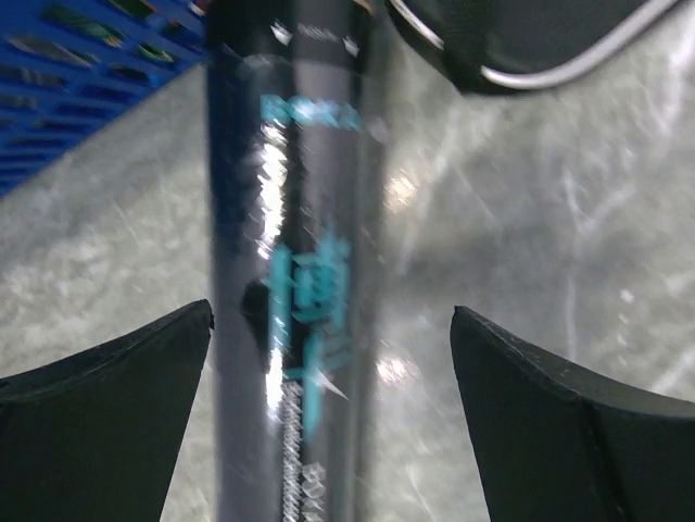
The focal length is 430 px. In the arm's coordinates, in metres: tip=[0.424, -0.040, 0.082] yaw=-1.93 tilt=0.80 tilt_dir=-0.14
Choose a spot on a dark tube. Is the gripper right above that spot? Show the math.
Dark tube: at (293, 125)
Going straight down, the gripper lands at: (338, 307)
Gap right in the image ≈ -0.013 m
Gap up in the image ≈ 0.065 m
Image right, in the arm's axes = (cos(yaw), sin(yaw)) = (cos(-1.93), sin(-1.93)) = (-0.352, -0.936)
Image up, in the arm's axes = (-sin(yaw), cos(yaw)) = (0.936, -0.352)
Move = gap right × image right + gap up × image up = -0.013 × (-0.352, -0.936) + 0.065 × (0.936, -0.352) = (0.065, -0.011) m
Target = tip + move = (0.424, -0.040) + (0.065, -0.011) = (0.489, -0.051) m
Distance to move = √(0.065² + (-0.011)²) = 0.066 m
Lined up (within 0.02 m)? 0.066 ≥ 0.02, so no
